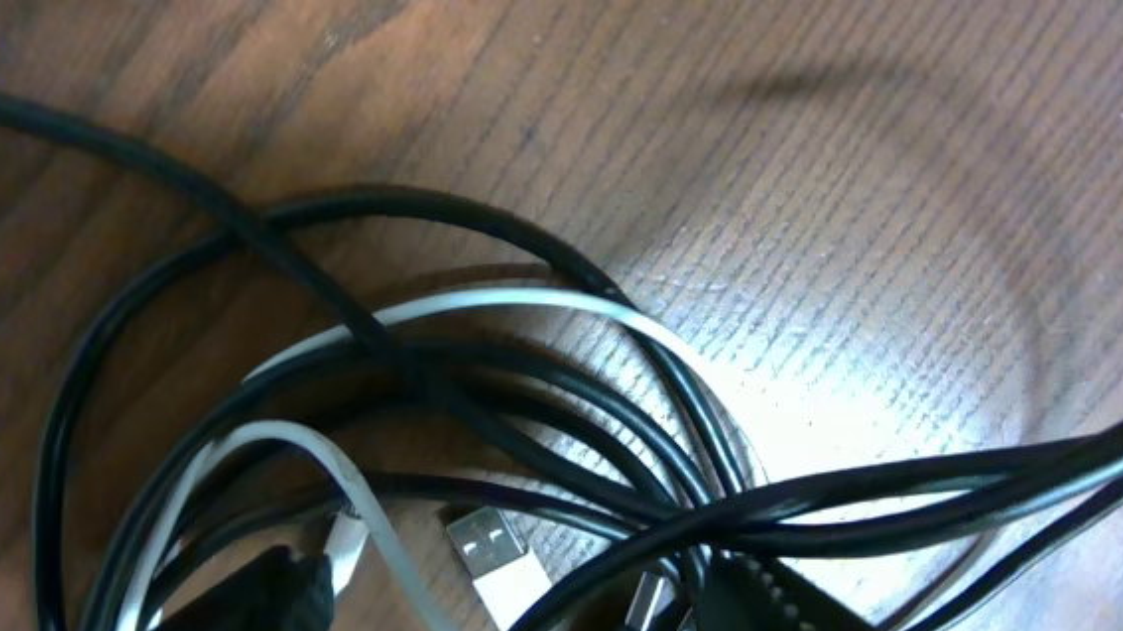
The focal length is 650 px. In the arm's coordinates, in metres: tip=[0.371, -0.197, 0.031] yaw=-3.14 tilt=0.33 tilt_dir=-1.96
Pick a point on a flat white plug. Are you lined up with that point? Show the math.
Flat white plug: pixel (483, 546)
Where the gripper would land: (493, 509)
Gap right in the image ≈ -0.001 m
Gap up in the image ≈ -0.011 m
Image right, in the arm's axes = (cos(yaw), sin(yaw)) = (cos(-3.14), sin(-3.14)) = (-1.000, -0.002)
Image up, in the arm's axes = (-sin(yaw), cos(yaw)) = (0.002, -1.000)
Move = gap right * image right + gap up * image up = -0.001 * (-1.000, -0.002) + (-0.011) * (0.002, -1.000) = (0.001, 0.011) m
New position = tip + move = (0.371, -0.197) + (0.001, 0.011) = (0.372, -0.186) m
Length of the move = sqrt(0.001^2 + 0.011^2) = 0.011 m
Lined up (within 0.02 m)? 0.011 < 0.02, so yes
